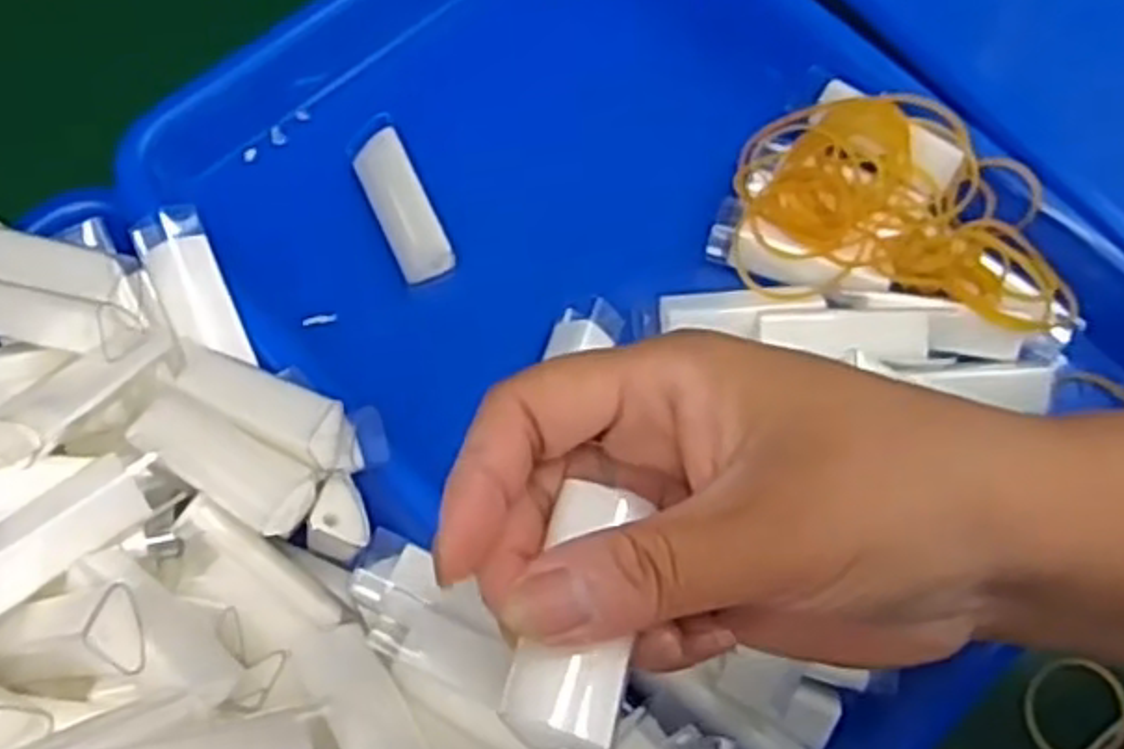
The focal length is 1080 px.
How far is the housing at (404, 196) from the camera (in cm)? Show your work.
Opposite edges: (368, 138), (436, 279)
Real size ≈ 5.8 cm
Size in the image = sqrt((436 - 368)^2 + (279 - 138)^2) = 157 px
Depth = focal length * real size / size in the image = 1080 * 5.8 / 157 = 39.9 cm
